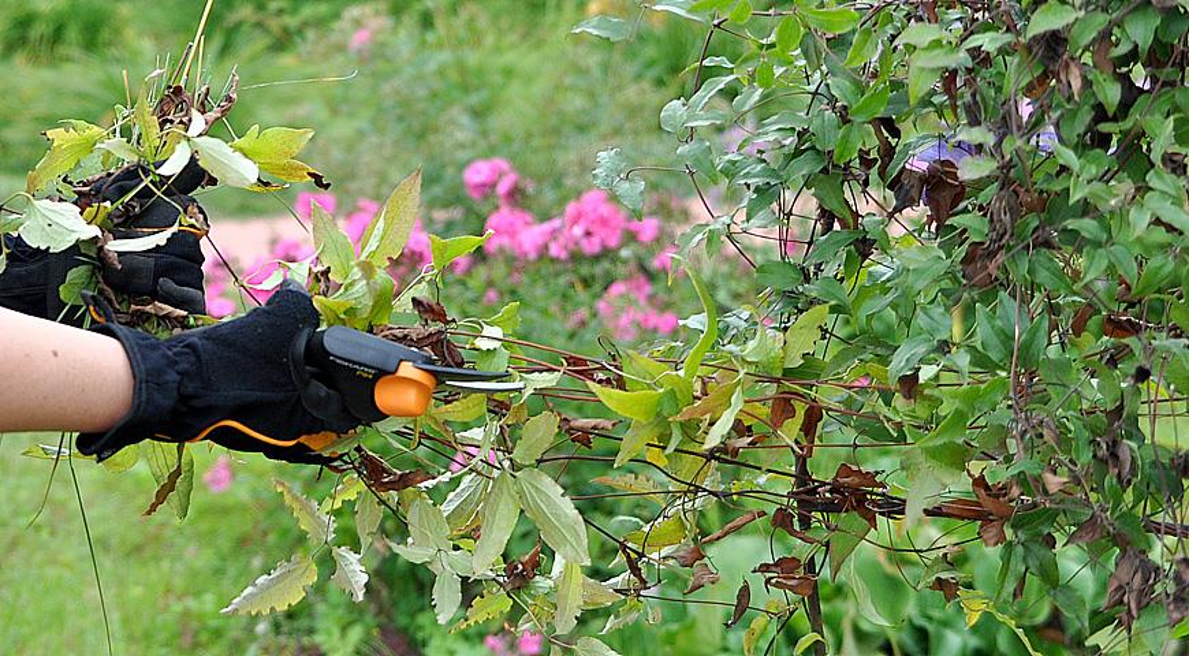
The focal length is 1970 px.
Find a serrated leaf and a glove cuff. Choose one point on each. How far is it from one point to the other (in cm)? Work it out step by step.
Serrated leaf: at (498, 520), depth ≈ 115.3 cm
Glove cuff: at (145, 391), depth ≈ 110.6 cm
Offset across the image ≈ 21.0 cm
Depth offset = 115.3 - 110.6 = 4.7 cm
Straight-line distance = √(offset across the image² + depth offset²) = √(21.0² + 4.7²) = 21.5 cm
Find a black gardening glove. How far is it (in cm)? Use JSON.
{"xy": [226, 387], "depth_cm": 113.1}
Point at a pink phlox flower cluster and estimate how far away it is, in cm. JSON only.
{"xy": [633, 309], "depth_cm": 255.7}
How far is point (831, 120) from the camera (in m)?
1.165
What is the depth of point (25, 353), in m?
1.086
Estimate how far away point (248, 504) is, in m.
3.041
